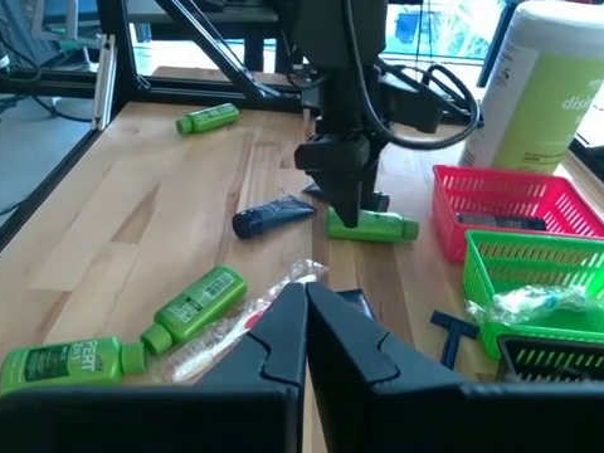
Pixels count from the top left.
For a grab at the centre of this view, which way should the robot correct to get the cap @ x=157, y=340, left or right?
left
If the camera pans right, will the green basket @ x=512, y=259 drift toward the middle of the frame?
yes
If the frame stays fixed, which way must the picture move to put the black basket @ x=537, y=359 in the centre, right or left?
left
